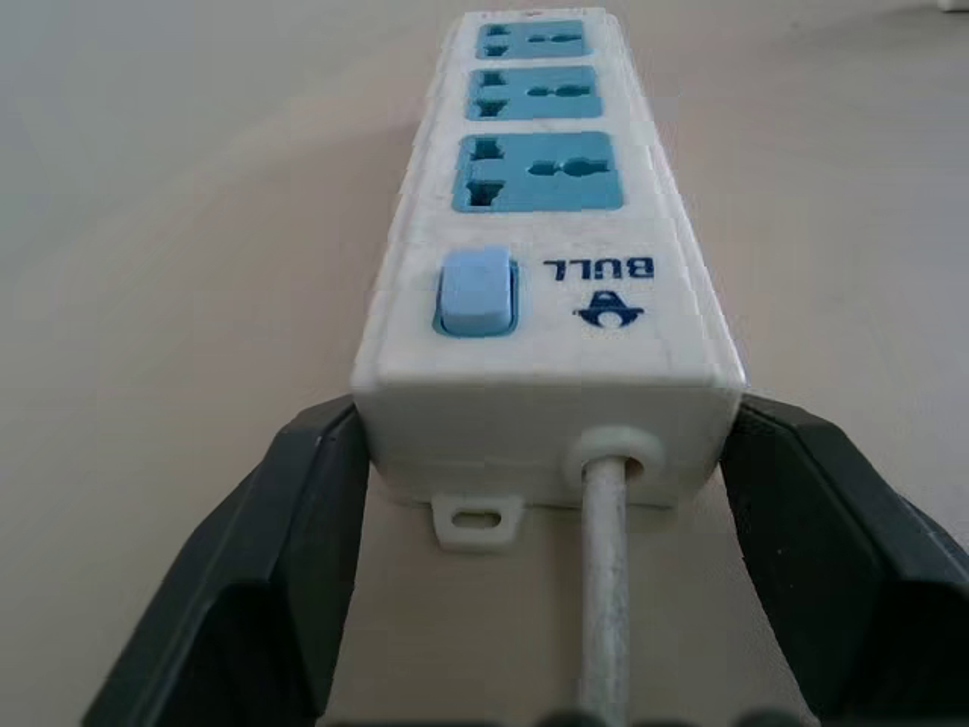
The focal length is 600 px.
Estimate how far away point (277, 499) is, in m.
0.067
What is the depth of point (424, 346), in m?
0.086
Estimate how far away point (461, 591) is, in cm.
9.5
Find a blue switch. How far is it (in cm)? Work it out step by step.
Pixel: (476, 294)
Edges: (439, 292), (515, 292)
Size in the image = 515 - 439 = 76 px
Physical size ≈ 1.1 cm
Depth = focal length × physical size / size in the image = 600 × 1.1 / 76 = 8.7 cm
